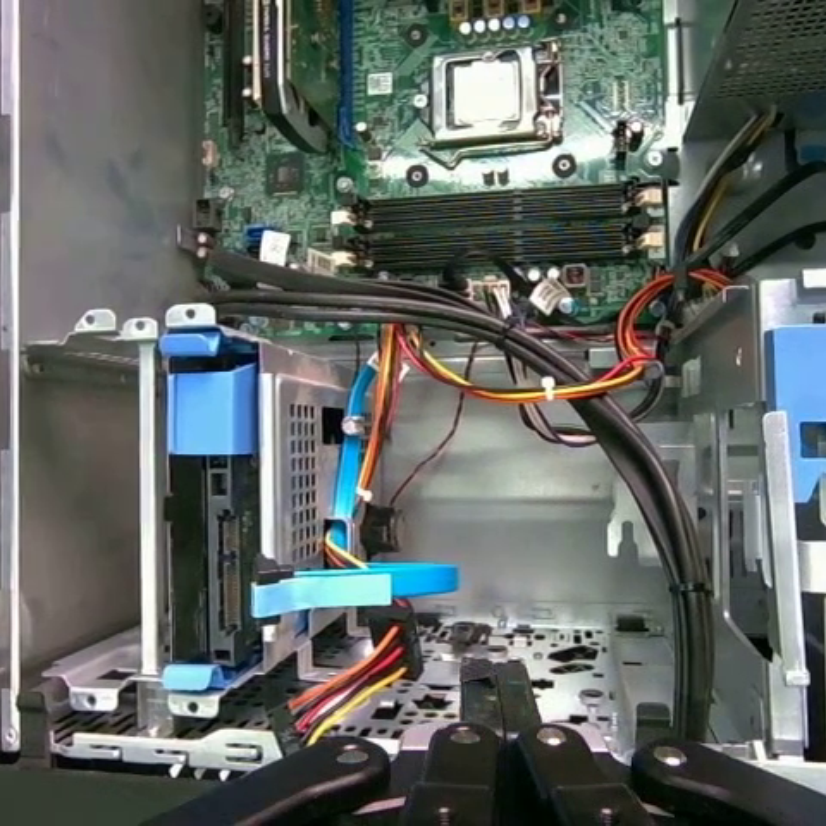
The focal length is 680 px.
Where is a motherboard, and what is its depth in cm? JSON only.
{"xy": [403, 138], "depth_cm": 35.0}
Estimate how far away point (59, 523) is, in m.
0.26
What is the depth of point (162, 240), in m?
0.34
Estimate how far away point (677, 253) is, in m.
0.32
